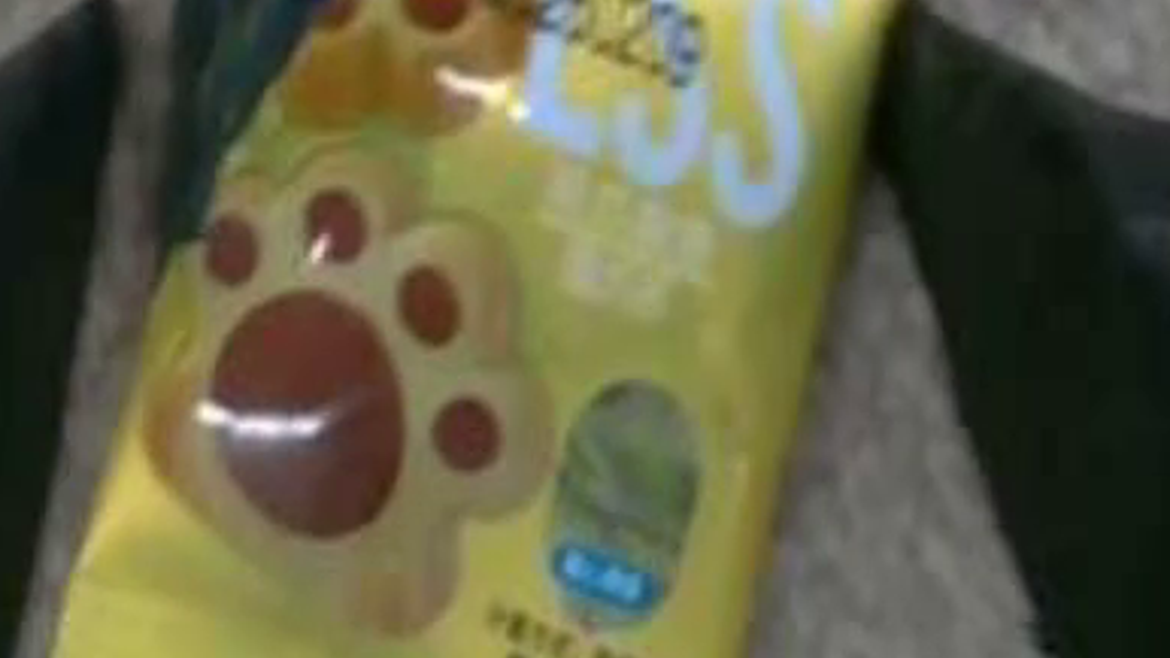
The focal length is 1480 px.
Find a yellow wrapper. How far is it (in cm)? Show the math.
Pixel: (434, 510)
Edges: (245, 131), (828, 275)
Size in pixels = sqrt((828 - 245)^2 + (275 - 131)^2) = 601 px
Physical size ≈ 4.8 cm
Depth = focal length * physical size / size in pixels = 1480 * 4.8 / 601 = 11.8 cm
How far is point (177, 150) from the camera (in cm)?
12.1
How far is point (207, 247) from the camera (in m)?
0.120
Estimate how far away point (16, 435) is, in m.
0.099
